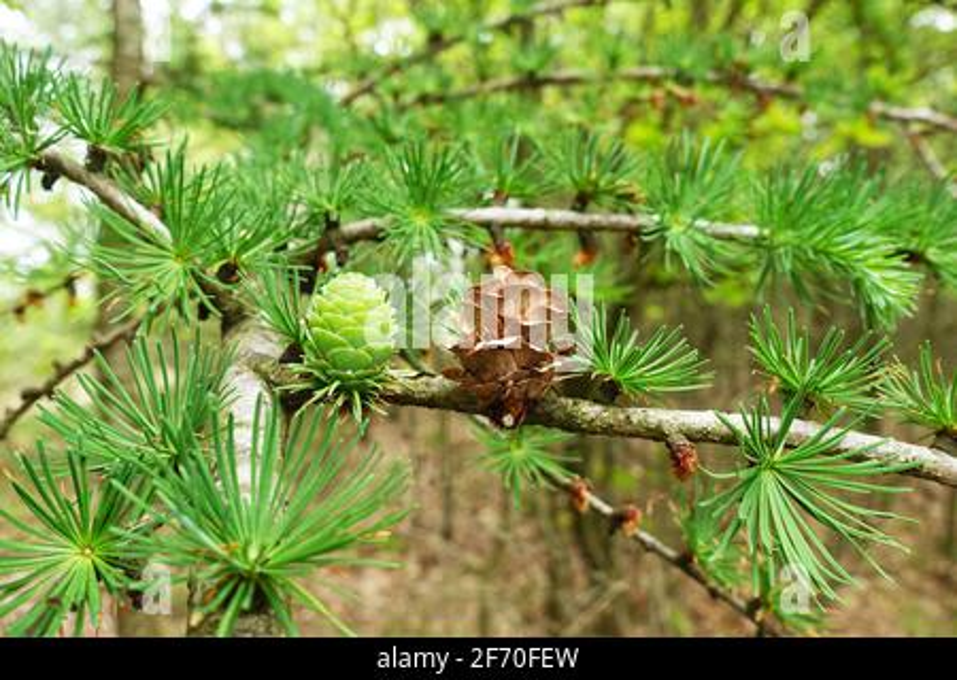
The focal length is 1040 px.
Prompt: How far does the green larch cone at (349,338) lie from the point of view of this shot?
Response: 20.2 centimeters

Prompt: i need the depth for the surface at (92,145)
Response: 24.8 centimeters

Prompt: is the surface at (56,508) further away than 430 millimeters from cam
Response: No

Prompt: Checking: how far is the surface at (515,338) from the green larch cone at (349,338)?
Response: 3.2 centimeters

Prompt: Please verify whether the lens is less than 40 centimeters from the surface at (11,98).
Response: Yes

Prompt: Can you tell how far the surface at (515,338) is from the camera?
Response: 20.1 centimeters

